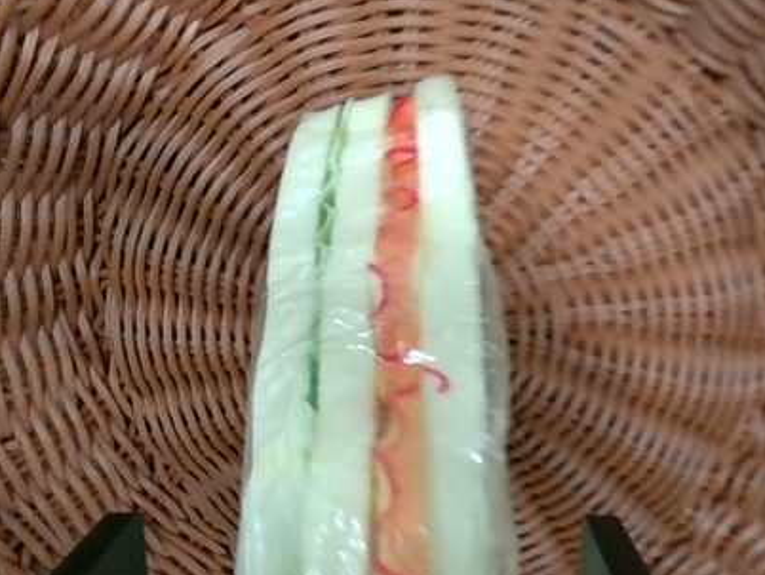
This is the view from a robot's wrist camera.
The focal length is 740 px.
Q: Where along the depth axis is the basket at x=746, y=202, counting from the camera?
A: The basket sits about 0.216 m away.
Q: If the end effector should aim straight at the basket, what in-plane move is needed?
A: Move the gripper 0.108 m right and 0.068 m up.
